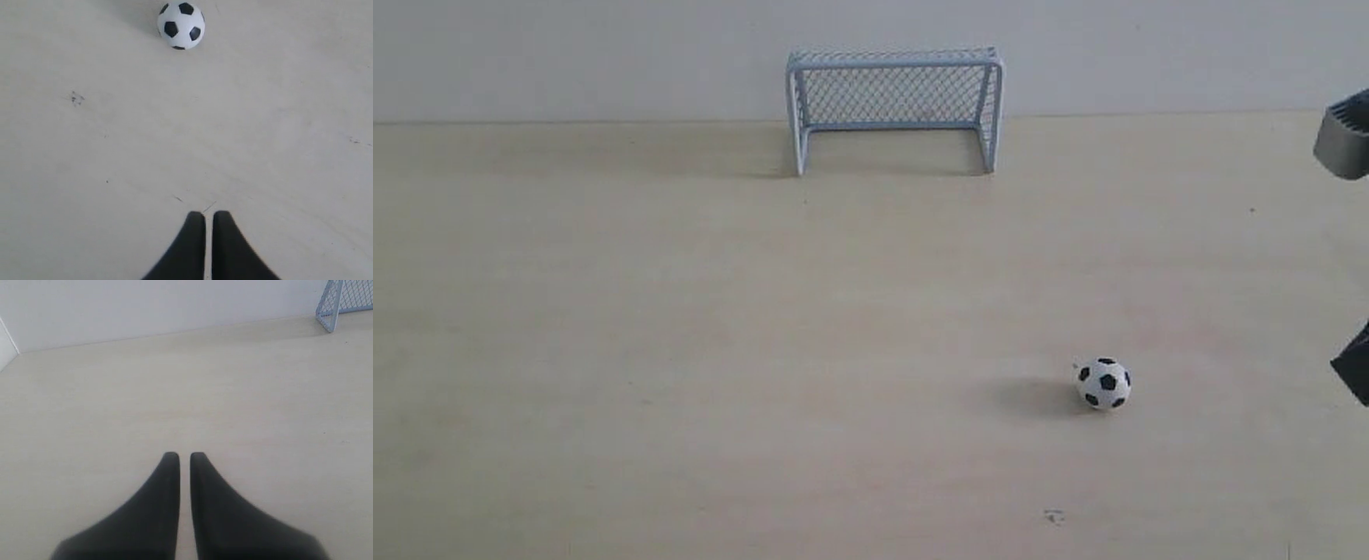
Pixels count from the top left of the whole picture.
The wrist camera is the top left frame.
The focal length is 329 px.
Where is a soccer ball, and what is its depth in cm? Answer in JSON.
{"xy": [181, 25], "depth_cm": 23.5}
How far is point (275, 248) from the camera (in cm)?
26.7
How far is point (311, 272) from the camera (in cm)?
26.7
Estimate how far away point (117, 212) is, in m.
0.27
